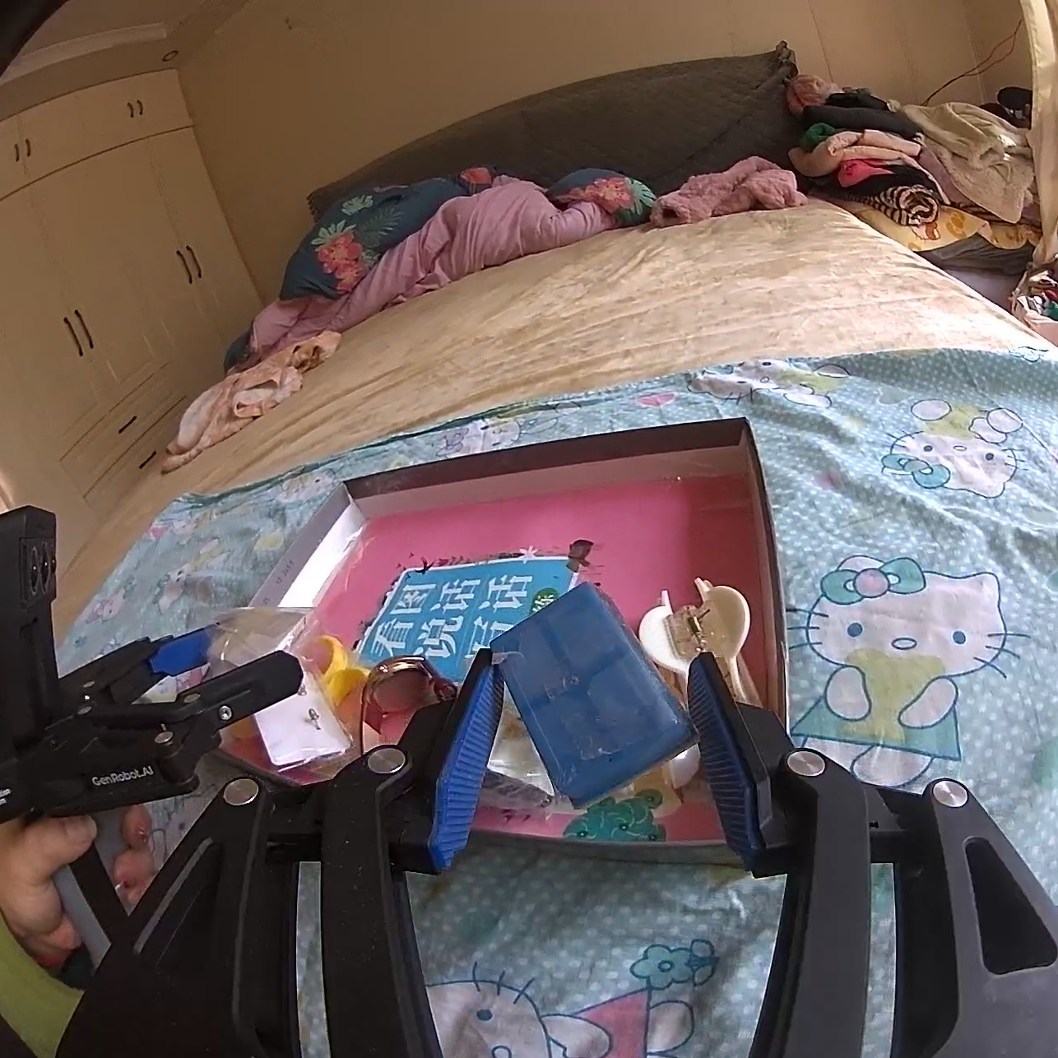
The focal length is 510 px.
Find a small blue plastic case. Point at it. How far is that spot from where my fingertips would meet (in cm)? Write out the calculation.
Where the fingertips would meet: pixel (599, 679), depth ~ 12.9 cm
Small blue plastic case: pixel (601, 718), depth ~ 9.9 cm
Forward = object depth - fingertip depth = 9.9 - 12.9 = -3.0 cm
Right of the fingertips ~ 0.0 cm
Down from the fingertips ~ 0.0 cm
Straight-line distance = sqrt(forward**2 + right**2 + down**2) = sqrt((-3.0)**2 + 0.0**2 + 0.0**2) = 3.0 cm
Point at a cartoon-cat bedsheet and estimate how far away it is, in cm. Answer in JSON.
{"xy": [1022, 607], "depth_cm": 16.7}
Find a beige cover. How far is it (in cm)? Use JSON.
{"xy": [620, 306], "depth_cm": 63.3}
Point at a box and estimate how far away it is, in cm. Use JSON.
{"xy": [647, 510], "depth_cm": 29.2}
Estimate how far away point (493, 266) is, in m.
1.285
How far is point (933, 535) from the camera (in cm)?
21.5
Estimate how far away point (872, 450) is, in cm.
28.4
